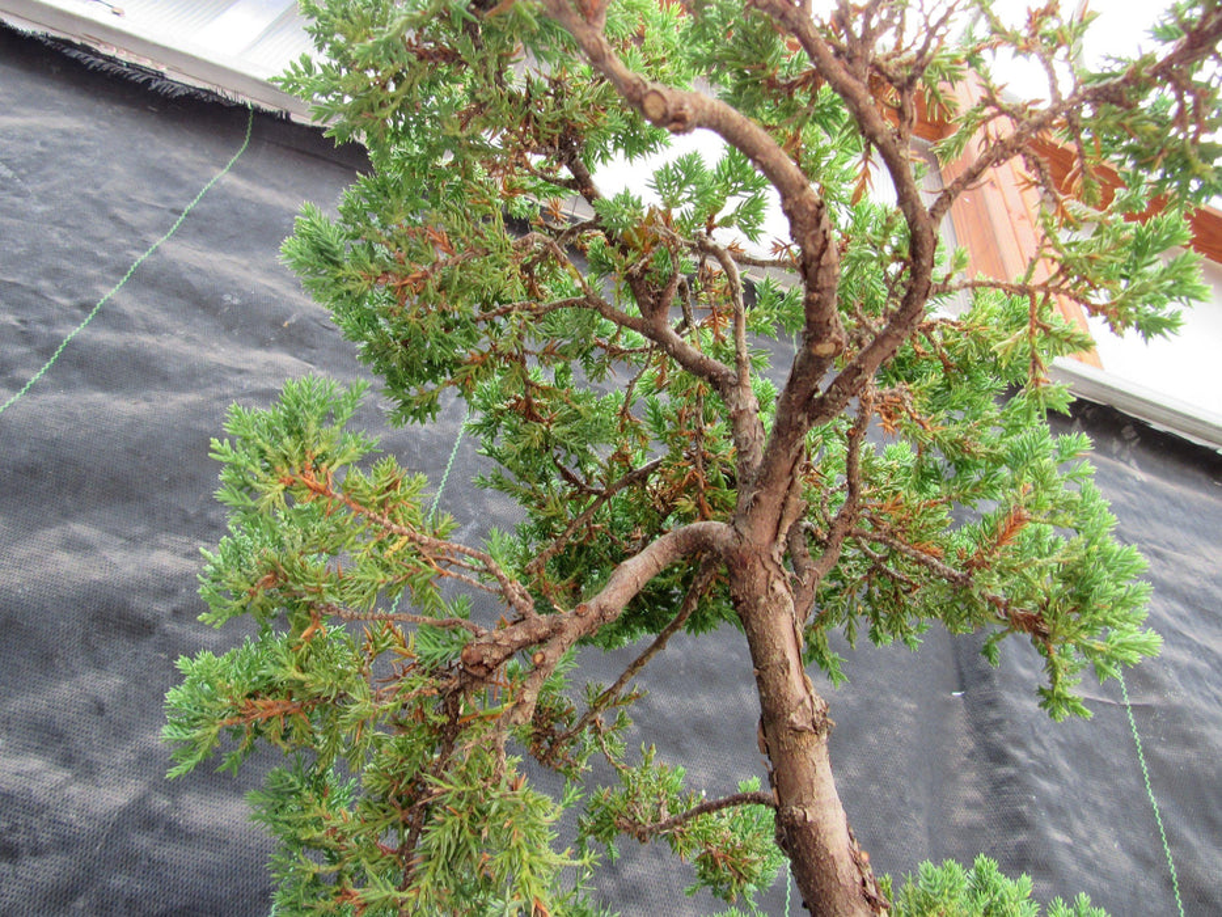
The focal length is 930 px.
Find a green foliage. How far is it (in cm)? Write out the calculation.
Location: (697, 837)
Endpoints: (600, 790), (778, 869)
Size in the image = sqrt((778 - 600)^2 + (869 - 790)^2) = 195 px
Real size: about 9.3 cm
Distance from the camera = focal length * real size / size in the image = 930 * 9.3 / 195 = 44.4 cm
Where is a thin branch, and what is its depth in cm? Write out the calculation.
Location: (588, 611)
Endpoints: (478, 676), (724, 524)
Size in the image = sqrt((724 - 478)^2 + (676 - 524)^2) = 289 px
Real size: about 10.3 cm
Distance from the camera = focal length * real size / size in the image = 930 * 10.3 / 289 = 33.1 cm
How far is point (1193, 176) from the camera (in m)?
0.271
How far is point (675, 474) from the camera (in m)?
0.430
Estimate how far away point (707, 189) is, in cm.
37.7
